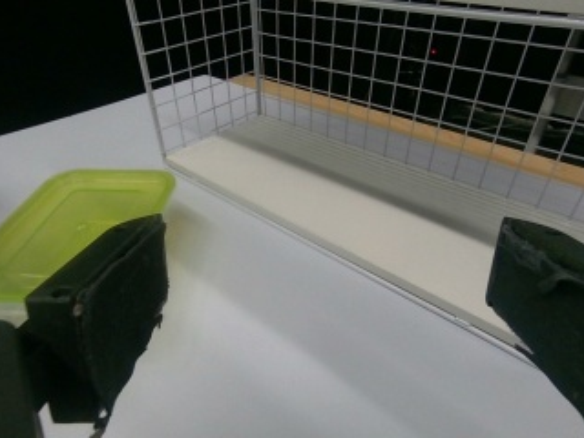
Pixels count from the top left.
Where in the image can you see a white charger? This photo doesn't show any white charger.
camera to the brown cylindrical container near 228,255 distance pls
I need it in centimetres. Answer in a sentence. I don't see a brown cylindrical container.
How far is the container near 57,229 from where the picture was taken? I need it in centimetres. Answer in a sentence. The container near 57,229 sits about 30.9 cm away.
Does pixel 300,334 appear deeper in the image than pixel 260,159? No
